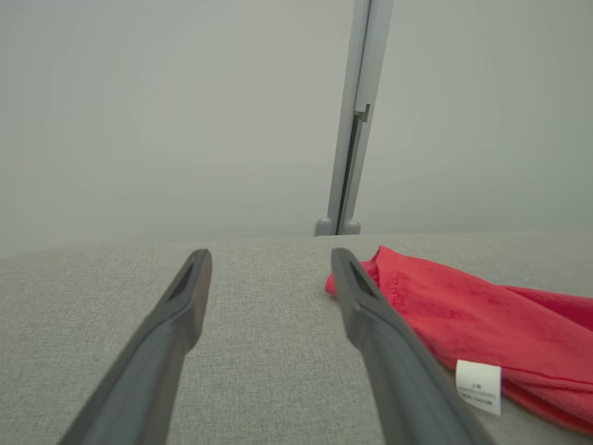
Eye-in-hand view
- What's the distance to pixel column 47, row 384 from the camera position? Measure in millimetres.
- Approximately 196 millimetres.
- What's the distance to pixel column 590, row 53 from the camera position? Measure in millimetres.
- Approximately 644 millimetres.
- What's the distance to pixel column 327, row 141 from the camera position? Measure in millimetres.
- Approximately 676 millimetres.
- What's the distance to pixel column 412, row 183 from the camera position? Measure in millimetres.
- Approximately 737 millimetres.
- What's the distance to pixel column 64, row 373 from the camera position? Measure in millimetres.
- Approximately 205 millimetres.
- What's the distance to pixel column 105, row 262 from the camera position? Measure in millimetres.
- Approximately 346 millimetres.
